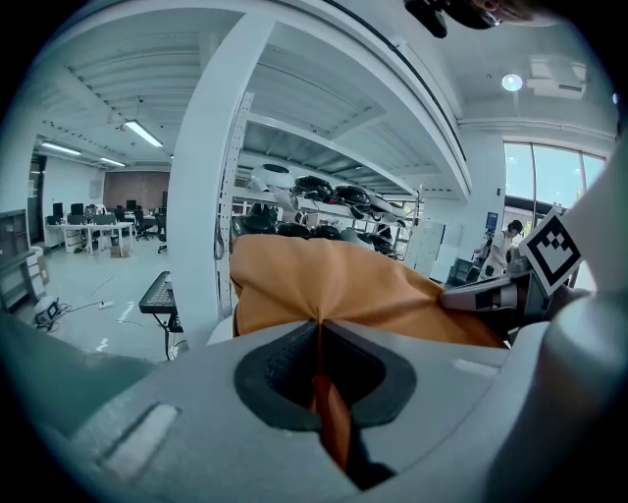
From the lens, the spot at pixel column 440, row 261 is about 3.322 m away.
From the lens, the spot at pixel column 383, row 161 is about 2.794 m away.
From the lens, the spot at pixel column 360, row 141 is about 2.234 m away.
